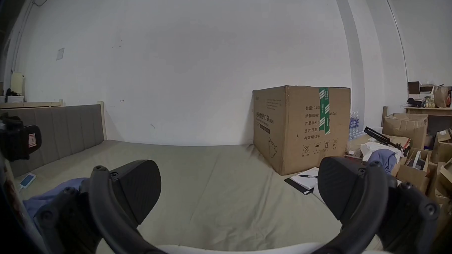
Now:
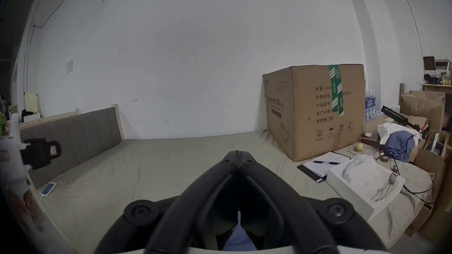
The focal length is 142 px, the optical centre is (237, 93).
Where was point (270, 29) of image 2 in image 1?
[265, 47]
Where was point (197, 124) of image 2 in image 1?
[184, 133]
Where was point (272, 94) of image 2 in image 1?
[261, 110]
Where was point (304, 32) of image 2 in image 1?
[296, 53]
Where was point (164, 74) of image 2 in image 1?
[156, 78]
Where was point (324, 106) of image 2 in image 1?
[312, 124]
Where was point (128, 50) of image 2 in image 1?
[122, 48]
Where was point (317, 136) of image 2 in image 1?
[304, 152]
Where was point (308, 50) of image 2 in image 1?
[298, 70]
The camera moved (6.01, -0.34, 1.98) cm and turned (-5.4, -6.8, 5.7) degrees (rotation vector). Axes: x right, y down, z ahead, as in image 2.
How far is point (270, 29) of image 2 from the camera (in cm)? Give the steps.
Same point in image 1: (265, 47)
Lens distortion: too large to triangulate
Estimated depth ≈ 122.0 cm
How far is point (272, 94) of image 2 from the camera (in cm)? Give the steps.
Same point in image 1: (261, 110)
Lens distortion: small
Without the rotation = (261, 110) rotated by (5.4, 6.8, -5.7) degrees = (280, 93)
Disparity in x = 280 − 272 = 8 px, too small to triangulate
Estimated depth ≈ 100.5 cm
